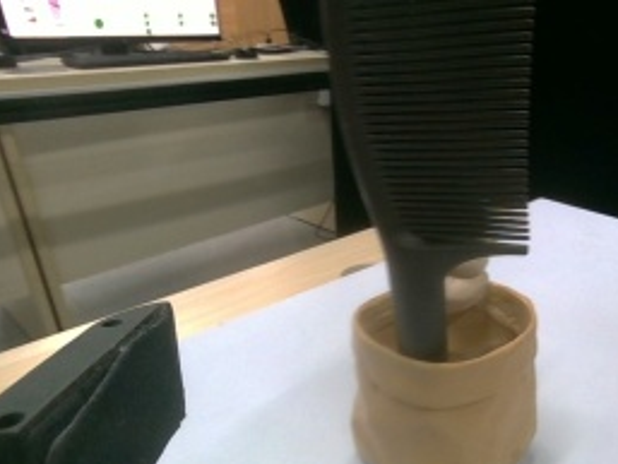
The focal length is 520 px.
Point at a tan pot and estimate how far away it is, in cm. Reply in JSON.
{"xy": [446, 414], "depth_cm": 19.1}
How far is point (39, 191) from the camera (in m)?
1.202
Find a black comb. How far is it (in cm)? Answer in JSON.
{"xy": [431, 58], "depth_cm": 12.9}
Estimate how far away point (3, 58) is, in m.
1.275
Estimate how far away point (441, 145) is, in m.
0.140
